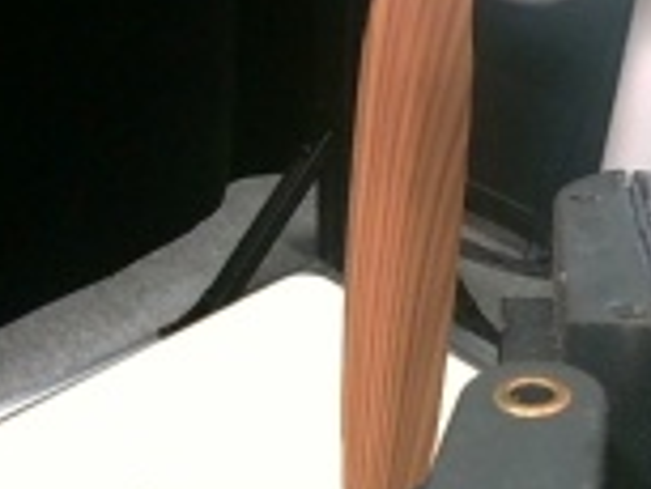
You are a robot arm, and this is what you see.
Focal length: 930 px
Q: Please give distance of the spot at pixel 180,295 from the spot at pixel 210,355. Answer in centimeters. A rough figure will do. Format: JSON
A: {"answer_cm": 102}
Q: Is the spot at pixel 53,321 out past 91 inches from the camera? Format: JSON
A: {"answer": false}
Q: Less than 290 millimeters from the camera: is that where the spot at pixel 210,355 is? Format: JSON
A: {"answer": false}
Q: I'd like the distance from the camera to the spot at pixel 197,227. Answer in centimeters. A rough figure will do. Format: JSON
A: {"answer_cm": 184}
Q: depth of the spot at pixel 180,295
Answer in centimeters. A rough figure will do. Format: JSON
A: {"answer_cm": 169}
